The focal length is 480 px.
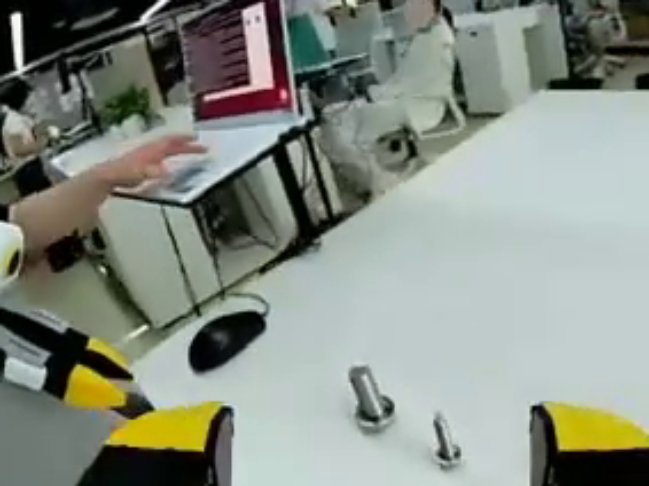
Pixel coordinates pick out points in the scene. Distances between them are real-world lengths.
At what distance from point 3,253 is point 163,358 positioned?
1.098 ft

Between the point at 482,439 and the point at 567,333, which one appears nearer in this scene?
the point at 482,439

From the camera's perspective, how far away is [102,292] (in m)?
2.83

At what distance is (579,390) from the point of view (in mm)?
365

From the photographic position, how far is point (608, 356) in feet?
1.25

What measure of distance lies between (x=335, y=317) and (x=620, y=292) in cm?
33.2

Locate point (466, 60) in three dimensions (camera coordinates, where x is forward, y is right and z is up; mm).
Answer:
(3344, 1063, 1361)

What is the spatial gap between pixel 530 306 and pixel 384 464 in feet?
0.78

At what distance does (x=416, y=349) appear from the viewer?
490mm

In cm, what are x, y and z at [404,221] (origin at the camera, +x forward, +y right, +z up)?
(76.0, 12.7, 3.4)

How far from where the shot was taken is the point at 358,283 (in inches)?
25.31

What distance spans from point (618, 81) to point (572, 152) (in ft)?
11.33

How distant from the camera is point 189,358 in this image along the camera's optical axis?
573mm

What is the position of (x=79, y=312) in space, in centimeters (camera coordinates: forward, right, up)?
(265.1, -148.4, -44.9)

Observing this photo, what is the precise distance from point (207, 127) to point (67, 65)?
14.044 feet

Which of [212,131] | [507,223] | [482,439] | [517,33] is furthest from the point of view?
[517,33]

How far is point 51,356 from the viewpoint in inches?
12.63

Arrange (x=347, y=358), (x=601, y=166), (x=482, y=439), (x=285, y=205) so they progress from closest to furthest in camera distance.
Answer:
1. (x=482, y=439)
2. (x=347, y=358)
3. (x=601, y=166)
4. (x=285, y=205)

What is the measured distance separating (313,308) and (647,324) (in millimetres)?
400

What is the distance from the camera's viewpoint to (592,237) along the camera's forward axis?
0.55 metres

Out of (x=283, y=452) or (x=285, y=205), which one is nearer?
(x=283, y=452)

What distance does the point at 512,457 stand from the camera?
33.5 cm

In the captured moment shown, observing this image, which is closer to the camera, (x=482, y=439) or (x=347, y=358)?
(x=482, y=439)
